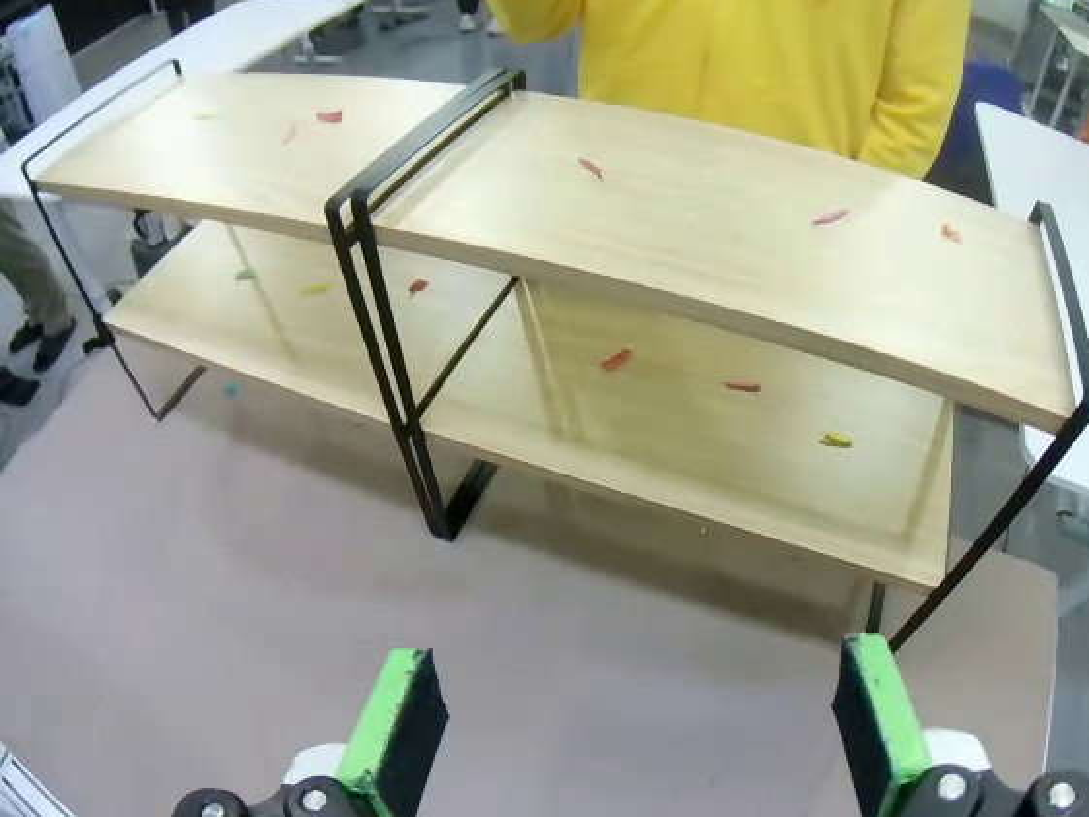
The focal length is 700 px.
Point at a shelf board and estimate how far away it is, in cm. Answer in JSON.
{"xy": [653, 431], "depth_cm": 51.5}
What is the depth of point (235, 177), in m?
0.406
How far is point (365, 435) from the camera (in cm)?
70.5
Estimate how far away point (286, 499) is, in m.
0.653
